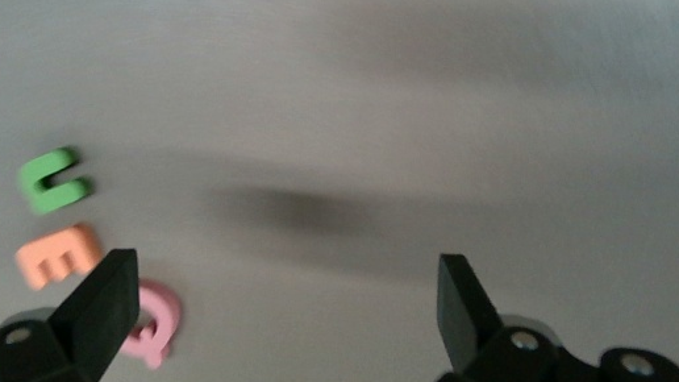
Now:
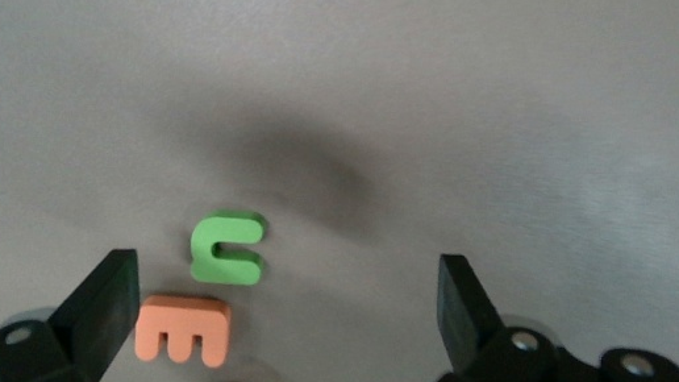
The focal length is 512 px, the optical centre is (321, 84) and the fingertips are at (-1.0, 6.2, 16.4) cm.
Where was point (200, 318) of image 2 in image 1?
[63, 238]
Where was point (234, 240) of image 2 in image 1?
[46, 171]
